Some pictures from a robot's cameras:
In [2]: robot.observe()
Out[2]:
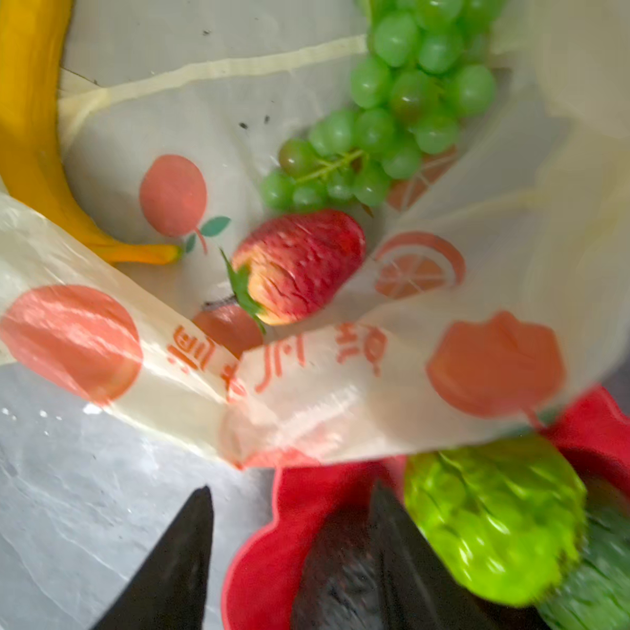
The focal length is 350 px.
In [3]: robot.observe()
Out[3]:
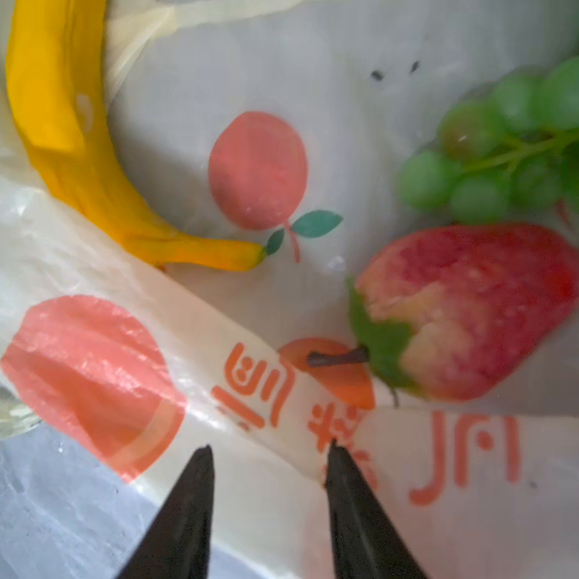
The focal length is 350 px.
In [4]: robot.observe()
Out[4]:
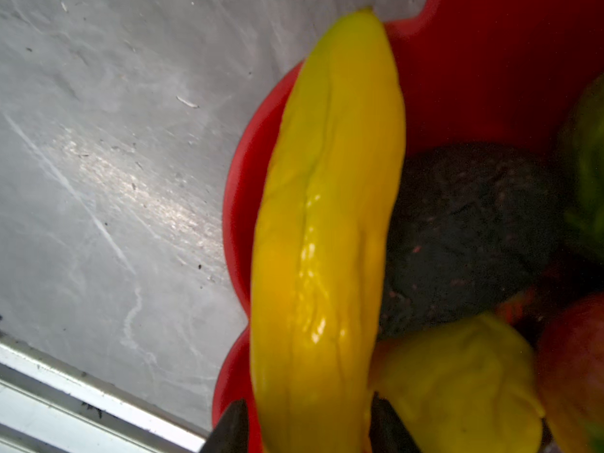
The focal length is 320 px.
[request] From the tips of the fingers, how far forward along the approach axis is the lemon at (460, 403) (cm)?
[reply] about 0.5 centimeters
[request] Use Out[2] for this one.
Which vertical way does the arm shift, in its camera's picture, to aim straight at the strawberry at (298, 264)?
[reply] up
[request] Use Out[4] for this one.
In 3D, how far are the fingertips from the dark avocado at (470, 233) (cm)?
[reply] about 6.9 centimeters
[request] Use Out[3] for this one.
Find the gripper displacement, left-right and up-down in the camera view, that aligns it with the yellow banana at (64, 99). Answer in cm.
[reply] left: 7.1 centimeters, up: 8.1 centimeters
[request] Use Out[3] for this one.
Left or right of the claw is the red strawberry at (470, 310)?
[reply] right
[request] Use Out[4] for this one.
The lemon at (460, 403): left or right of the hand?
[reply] right
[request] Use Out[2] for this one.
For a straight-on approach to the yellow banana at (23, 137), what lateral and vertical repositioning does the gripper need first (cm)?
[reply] left: 14.0 centimeters, up: 7.8 centimeters
